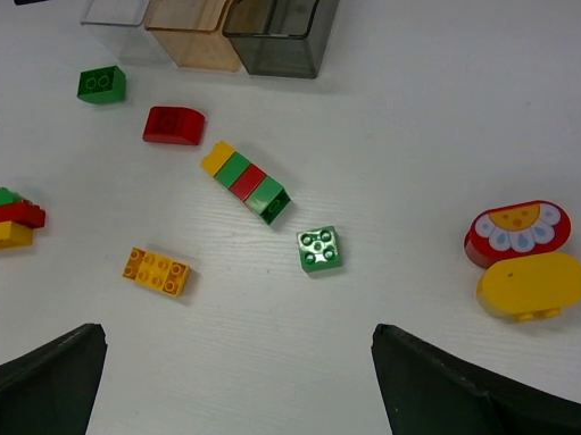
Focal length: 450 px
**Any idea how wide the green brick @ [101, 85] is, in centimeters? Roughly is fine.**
4 centimeters

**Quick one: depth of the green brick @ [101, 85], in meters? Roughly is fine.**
0.48 meters

